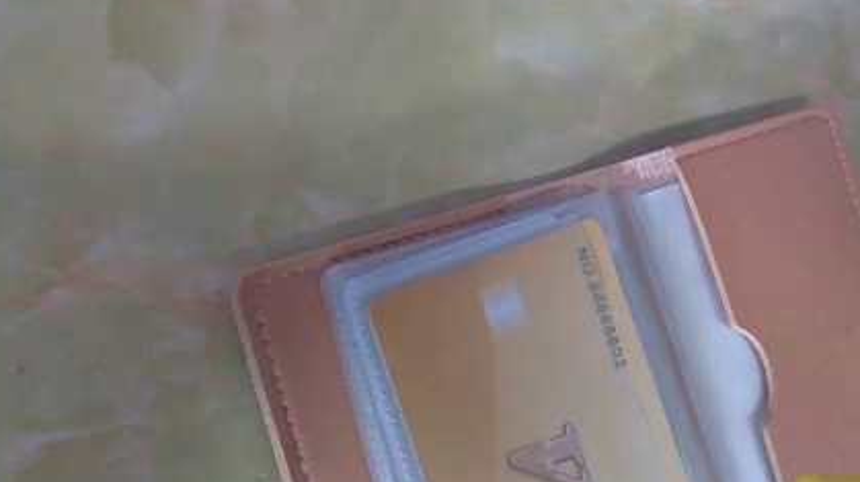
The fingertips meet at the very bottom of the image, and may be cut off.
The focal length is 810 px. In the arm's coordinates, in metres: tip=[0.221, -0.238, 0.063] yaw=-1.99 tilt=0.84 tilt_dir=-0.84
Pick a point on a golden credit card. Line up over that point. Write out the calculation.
Golden credit card: pixel (514, 353)
Going straight down, the gripper lands at: (260, 441)
Error right in the image ≈ 0.046 m
Error up in the image ≈ 0.017 m
Image right, in the arm's axes = (cos(yaw), sin(yaw)) = (cos(-1.99), sin(-1.99)) = (-0.407, -0.913)
Image up, in the arm's axes = (-sin(yaw), cos(yaw)) = (0.913, -0.407)
Move = error right × image right + error up × image up = 0.046 × (-0.407, -0.913) + 0.017 × (0.913, -0.407) = (-0.003, -0.049) m
Target = tip + move = (0.221, -0.238) + (-0.003, -0.049) = (0.218, -0.287) m
Length of the move = √((-0.003)² + (-0.049)²) = 0.049 m
Lined up before the move (within 0.02 m)? 0.049 ≥ 0.02, so no
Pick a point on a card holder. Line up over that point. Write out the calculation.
Card holder: pixel (735, 251)
Going straight down, the gripper lands at: (260, 441)
Error right in the image ≈ 0.108 m
Error up in the image ≈ 0.042 m
Image right, in the arm's axes = (cos(yaw), sin(yaw)) = (cos(-1.99), sin(-1.99)) = (-0.407, -0.913)
Image up, in the arm's axes = (-sin(yaw), cos(yaw)) = (0.913, -0.407)
Move = error right × image right + error up × image up = 0.108 × (-0.407, -0.913) + 0.042 × (0.913, -0.407) = (-0.006, -0.116) m
Target = tip + move = (0.221, -0.238) + (-0.006, -0.116) = (0.215, -0.354) m
Length of the move = √((-0.006)² + (-0.116)²) = 0.116 m
Lined up before the move (within 0.02 m)? 0.116 ≥ 0.02, so no
